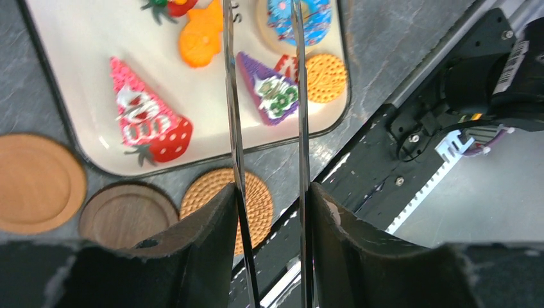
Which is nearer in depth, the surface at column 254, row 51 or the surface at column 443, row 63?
surface at column 254, row 51

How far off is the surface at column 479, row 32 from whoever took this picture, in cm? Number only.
32.6

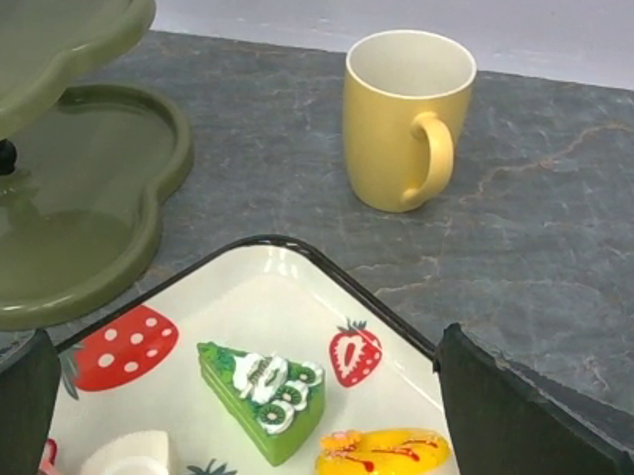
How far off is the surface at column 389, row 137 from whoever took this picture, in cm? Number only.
43.1

